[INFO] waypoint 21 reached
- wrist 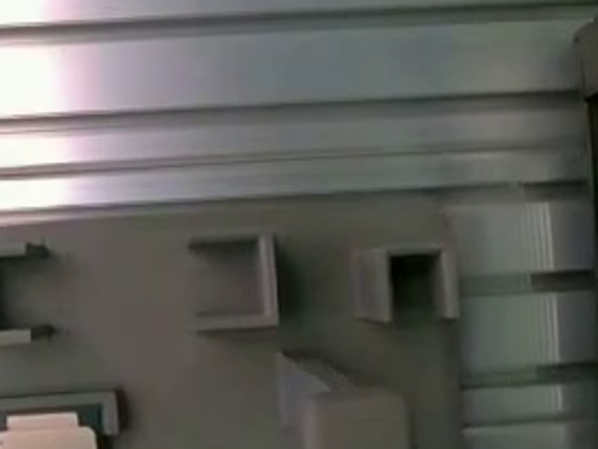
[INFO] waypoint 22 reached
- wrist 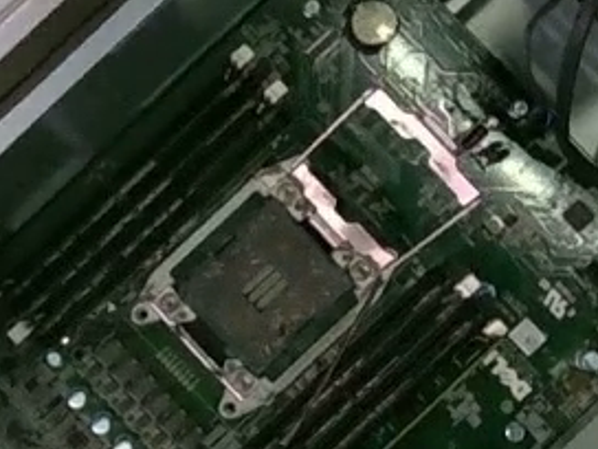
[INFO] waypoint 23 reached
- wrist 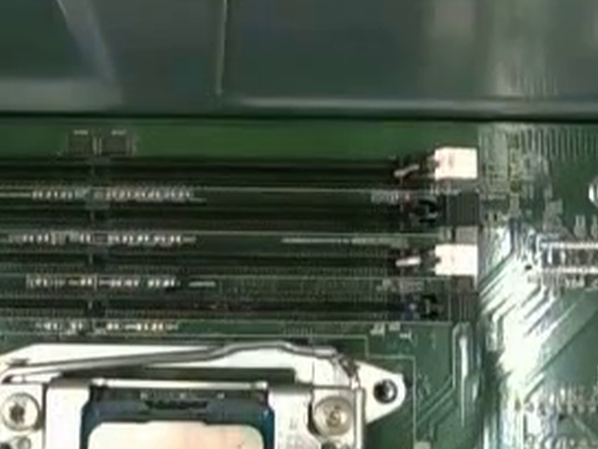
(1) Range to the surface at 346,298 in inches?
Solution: 8.0 in.
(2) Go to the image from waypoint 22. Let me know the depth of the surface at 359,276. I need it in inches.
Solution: 15.0 in.
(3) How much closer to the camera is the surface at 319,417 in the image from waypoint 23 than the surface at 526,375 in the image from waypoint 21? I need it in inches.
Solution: 7.6 in.
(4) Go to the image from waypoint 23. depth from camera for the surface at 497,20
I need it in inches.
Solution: 6.0 in.
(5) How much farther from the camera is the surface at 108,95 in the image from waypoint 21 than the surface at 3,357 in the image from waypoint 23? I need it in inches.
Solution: 6.9 in.
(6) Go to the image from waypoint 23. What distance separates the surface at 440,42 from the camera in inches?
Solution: 6.5 in.
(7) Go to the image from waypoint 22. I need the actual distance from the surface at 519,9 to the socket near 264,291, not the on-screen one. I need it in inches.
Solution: 6.9 in.
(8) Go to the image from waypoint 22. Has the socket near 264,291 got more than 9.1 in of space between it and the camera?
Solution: Yes.
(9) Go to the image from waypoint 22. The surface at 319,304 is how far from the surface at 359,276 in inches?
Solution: 0.8 in.
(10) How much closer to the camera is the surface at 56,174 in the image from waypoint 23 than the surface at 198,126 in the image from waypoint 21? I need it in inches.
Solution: 6.9 in.
